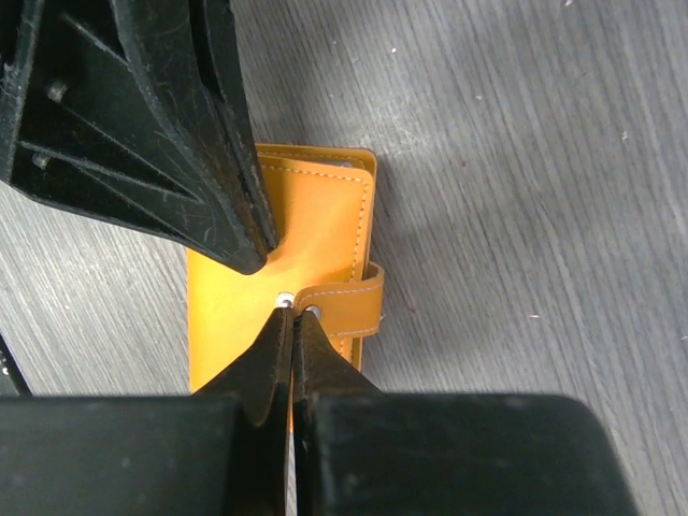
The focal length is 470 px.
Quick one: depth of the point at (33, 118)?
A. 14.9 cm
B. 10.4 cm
B
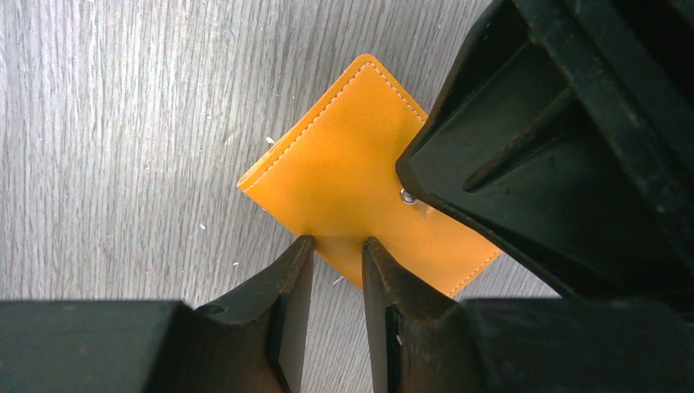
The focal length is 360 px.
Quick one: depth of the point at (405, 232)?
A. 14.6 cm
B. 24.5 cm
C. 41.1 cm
A
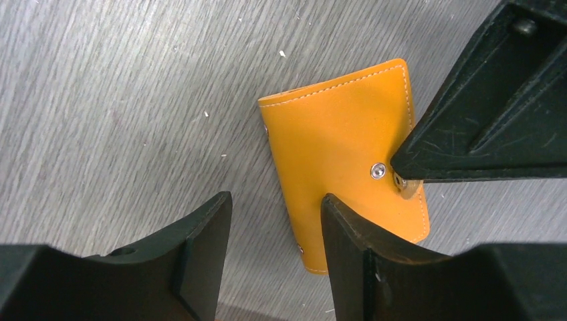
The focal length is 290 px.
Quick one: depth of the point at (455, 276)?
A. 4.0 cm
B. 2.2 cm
A
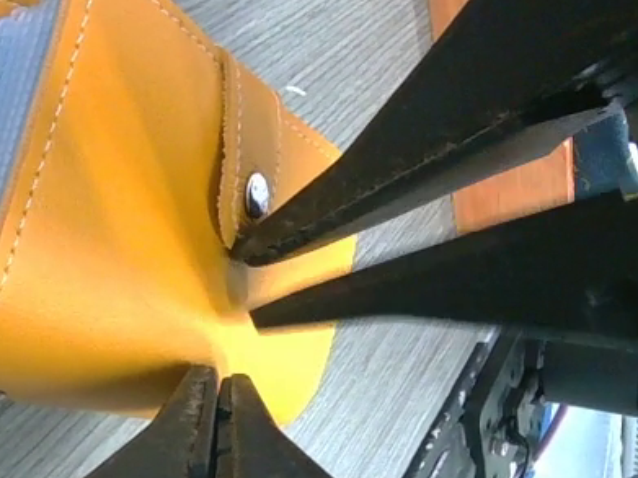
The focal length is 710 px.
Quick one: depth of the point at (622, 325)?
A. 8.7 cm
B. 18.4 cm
A
